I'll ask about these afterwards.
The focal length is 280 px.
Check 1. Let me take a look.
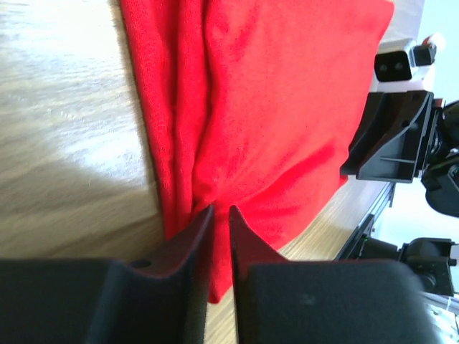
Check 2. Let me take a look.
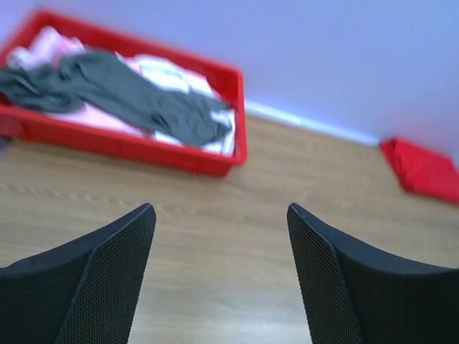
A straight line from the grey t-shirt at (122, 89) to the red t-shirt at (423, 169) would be 80 cm long.
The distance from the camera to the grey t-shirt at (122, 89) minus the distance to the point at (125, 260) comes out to 41 cm.
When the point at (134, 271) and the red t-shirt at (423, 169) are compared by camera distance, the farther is the red t-shirt at (423, 169).
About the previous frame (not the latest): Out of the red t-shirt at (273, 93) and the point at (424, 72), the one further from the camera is the point at (424, 72).
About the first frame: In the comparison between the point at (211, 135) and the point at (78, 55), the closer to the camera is the point at (78, 55).
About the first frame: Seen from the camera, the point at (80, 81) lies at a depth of 9 cm.
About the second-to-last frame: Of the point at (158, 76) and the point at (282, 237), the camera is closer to the point at (158, 76).
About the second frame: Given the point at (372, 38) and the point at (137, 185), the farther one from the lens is the point at (372, 38).
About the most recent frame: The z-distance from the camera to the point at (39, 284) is 6 cm.
